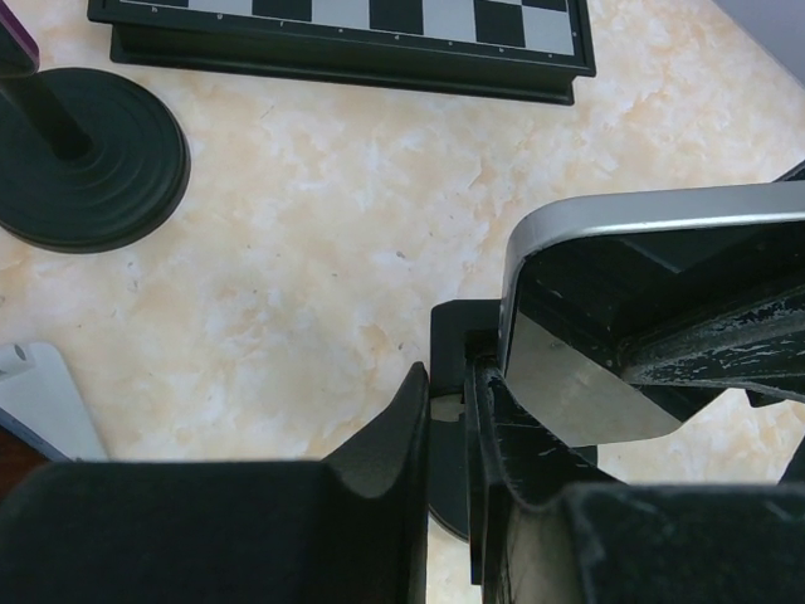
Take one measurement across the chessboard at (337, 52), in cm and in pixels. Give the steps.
Real span ≈ 31.7 cm
Edge pixels: (111, 52), (591, 52)
Apparent span = 591 - 111 = 480 px
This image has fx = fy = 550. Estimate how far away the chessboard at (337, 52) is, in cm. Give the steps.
Distance from the camera = focal length * real span / apparent span = 550 * 31.7 / 480 = 36.3 cm
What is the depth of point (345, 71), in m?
0.369
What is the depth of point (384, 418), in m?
0.102
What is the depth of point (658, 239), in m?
0.089
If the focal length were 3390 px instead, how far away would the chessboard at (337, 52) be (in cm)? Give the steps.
Distance from the camera = focal length * real span / apparent span = 3390 * 31.7 / 480 = 223.9 cm
